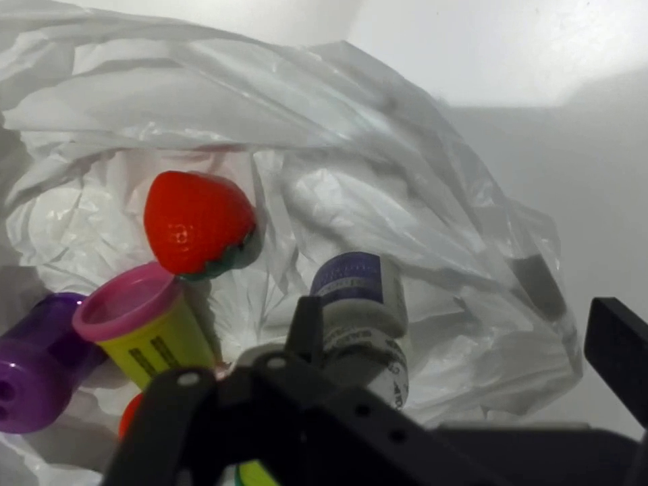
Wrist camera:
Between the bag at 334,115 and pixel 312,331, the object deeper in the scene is the bag at 334,115.
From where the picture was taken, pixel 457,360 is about 227 mm away.
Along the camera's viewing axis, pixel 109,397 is 294 mm out.
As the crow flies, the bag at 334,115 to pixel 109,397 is 220 mm.
